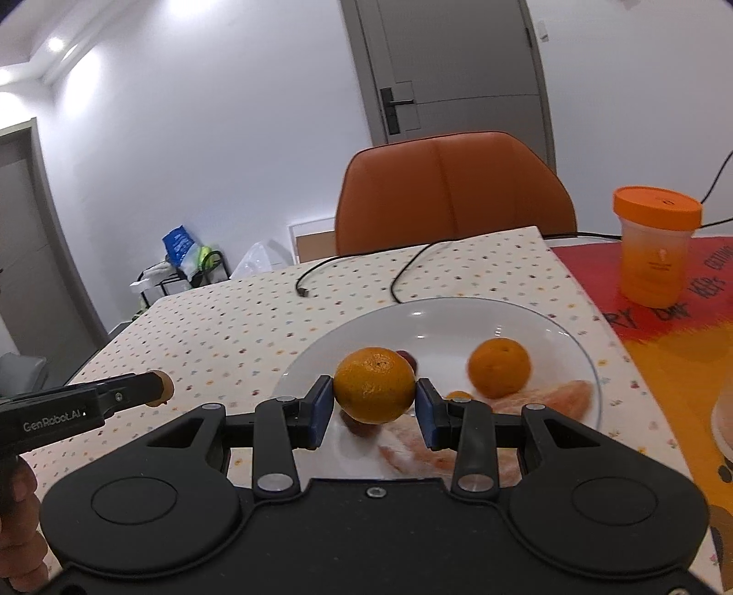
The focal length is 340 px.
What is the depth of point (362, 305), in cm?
38.5
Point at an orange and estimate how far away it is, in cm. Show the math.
Location: (372, 381)
Edges: (333, 385), (414, 385)
Size in pixels = 414 − 333 = 81 px
True size ≈ 3.2 cm
Distance = focal length × true size ÷ size in pixels = 340 × 3.2 ÷ 81 = 13.4 cm
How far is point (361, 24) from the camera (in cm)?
121.4
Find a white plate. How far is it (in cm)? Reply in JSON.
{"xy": [441, 331], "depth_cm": 27.3}
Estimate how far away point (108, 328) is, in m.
2.207
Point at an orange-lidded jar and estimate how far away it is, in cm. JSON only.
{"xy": [660, 219], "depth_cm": 21.9}
